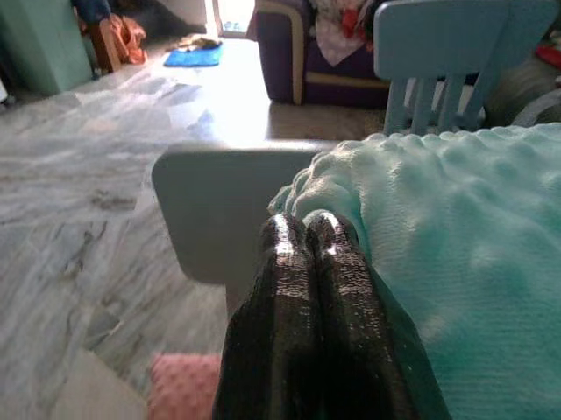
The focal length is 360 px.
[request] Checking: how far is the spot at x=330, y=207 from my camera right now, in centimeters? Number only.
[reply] 12.1
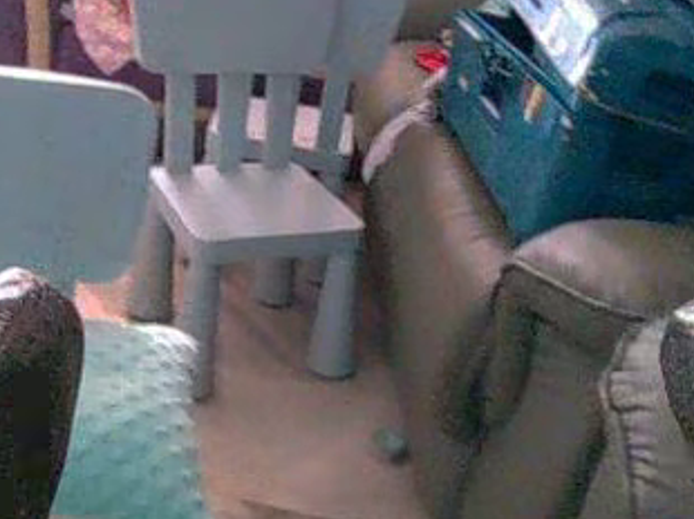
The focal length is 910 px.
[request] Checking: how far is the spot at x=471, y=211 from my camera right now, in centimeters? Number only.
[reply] 124.3
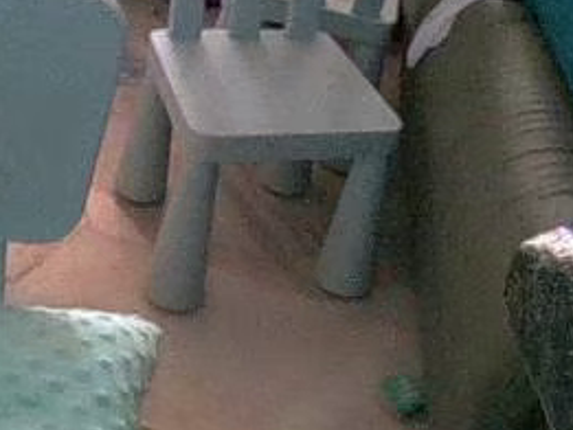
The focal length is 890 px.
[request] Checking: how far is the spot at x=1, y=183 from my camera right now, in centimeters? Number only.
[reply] 61.5
